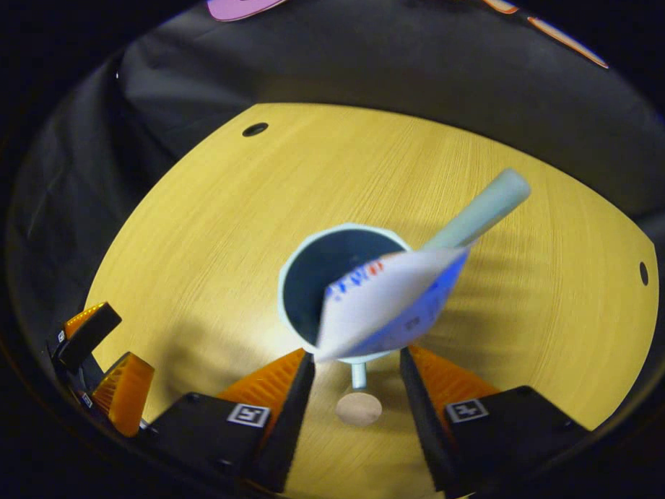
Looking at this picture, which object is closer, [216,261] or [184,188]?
[216,261]

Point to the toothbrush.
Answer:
(481, 211)

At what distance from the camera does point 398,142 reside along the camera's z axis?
1.114ft

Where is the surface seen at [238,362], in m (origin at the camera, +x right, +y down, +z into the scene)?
(-0.109, 0.142, 0.214)

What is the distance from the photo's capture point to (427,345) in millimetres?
196

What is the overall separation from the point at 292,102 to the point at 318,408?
1.968 feet

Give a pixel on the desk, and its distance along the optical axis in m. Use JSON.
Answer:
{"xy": [203, 225], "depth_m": 0.313}

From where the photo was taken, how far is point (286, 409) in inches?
2.69

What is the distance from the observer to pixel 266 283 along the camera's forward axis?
25.3 centimetres

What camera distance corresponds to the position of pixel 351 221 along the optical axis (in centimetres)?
27.4

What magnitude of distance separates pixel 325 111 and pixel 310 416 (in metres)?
0.579

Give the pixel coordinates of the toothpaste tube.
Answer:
[391,301]

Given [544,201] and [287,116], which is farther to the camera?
[287,116]

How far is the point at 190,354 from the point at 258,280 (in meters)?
0.151

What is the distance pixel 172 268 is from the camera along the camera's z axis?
29.5 centimetres

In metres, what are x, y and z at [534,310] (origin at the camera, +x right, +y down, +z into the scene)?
(0.233, 0.082, 0.182)

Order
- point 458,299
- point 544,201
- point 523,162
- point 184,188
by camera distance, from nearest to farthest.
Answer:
point 458,299 < point 544,201 < point 523,162 < point 184,188

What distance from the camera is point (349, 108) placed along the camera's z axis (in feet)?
1.338

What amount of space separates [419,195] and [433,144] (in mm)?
144

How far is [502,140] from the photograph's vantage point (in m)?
0.288

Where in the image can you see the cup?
[319, 276]
